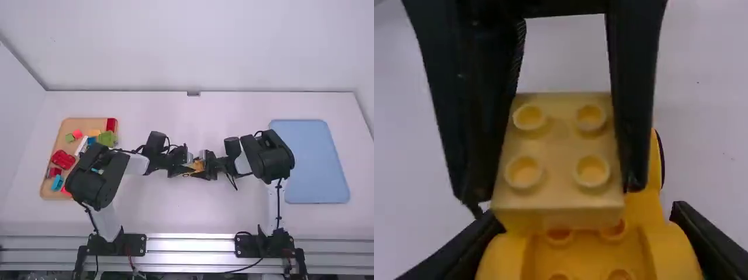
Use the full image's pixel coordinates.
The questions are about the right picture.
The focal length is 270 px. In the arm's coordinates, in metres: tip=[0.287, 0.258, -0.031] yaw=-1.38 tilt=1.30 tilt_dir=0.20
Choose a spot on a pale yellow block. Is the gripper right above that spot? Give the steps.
Pale yellow block: at (561, 140)
Spot straight below the gripper: (594, 218)
Error right in the image ~ -0.008 m
Error up in the image ~ 0.002 m
Image right, in the arm's axes = (cos(yaw), sin(yaw)) = (cos(-1.38), sin(-1.38)) = (0.190, -0.982)
Image up, in the arm's axes = (-sin(yaw), cos(yaw)) = (0.982, 0.190)
Move = error right * image right + error up * image up = -0.008 * (0.190, -0.982) + 0.002 * (0.982, 0.190) = (0.000, 0.008) m
Goal = tip + move = (0.287, 0.258) + (0.000, 0.008) = (0.287, 0.266) m
Distance to move = sqrt(0.000**2 + 0.008**2) = 0.008 m
Lined up (within 0.02 m)? 0.008 < 0.02, so yes
